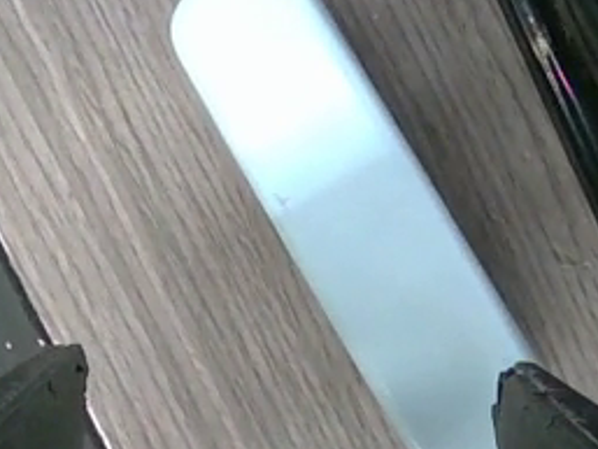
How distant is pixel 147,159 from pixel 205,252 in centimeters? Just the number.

2.5

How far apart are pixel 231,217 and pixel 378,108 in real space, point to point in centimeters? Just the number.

5.6

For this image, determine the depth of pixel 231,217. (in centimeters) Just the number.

20.6

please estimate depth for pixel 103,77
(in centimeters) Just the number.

20.5

